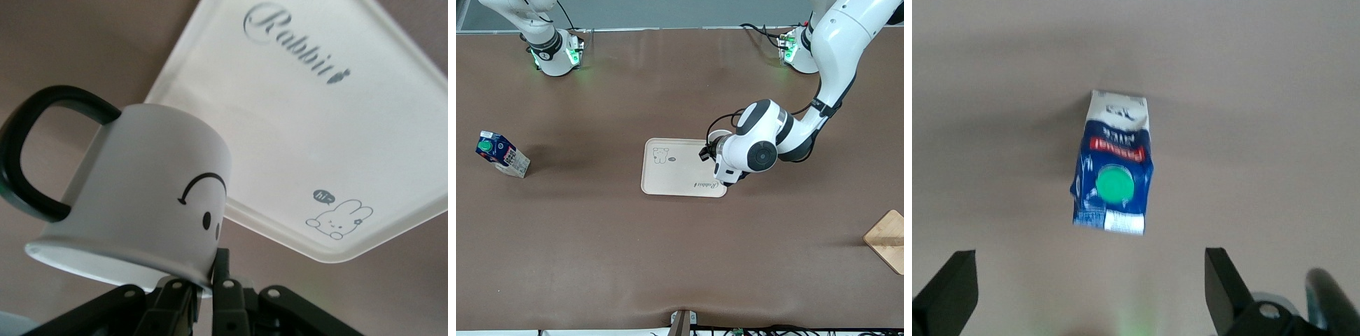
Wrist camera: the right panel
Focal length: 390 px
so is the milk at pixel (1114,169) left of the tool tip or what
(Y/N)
N
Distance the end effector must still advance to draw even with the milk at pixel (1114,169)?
187 millimeters
